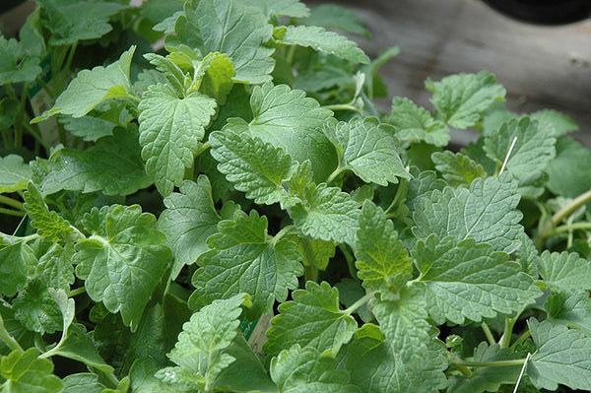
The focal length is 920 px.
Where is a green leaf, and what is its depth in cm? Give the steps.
Pixel: (470, 281)
Edge pixels: (417, 266), (538, 296)
Apparent span = sqrt((538 - 417)**2 + (296 - 266)**2) = 125 px
Real span ~ 5.7 cm
Distance = focal length * real span / apparent span = 920 * 5.7 / 125 = 42.0 cm
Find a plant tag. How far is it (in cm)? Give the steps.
Pixel: (43, 104)
Edge pixels: (41, 61), (49, 145)
Apparent span = sqrt((49 - 41)**2 + (145 - 61)**2) = 84 px
Real span ~ 5.3 cm
Distance = focal length * real span / apparent span = 920 * 5.3 / 84 = 58.0 cm
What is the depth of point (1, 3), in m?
0.644
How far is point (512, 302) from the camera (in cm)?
41.1
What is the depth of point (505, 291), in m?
0.414
